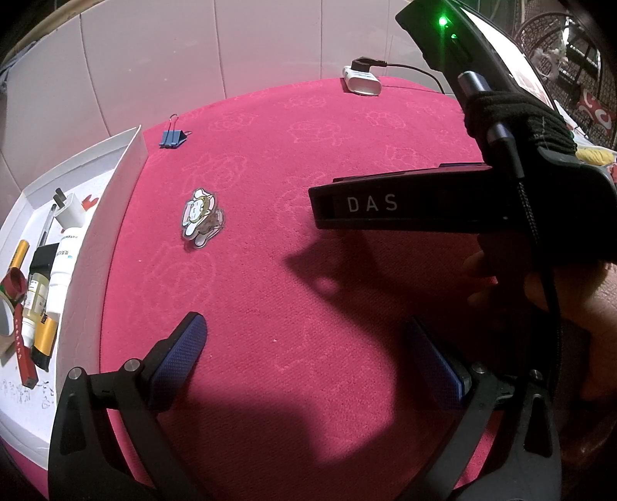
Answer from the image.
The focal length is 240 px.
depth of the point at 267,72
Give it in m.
0.313 m.
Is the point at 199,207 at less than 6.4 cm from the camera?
No.
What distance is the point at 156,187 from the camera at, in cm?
17.8 cm.
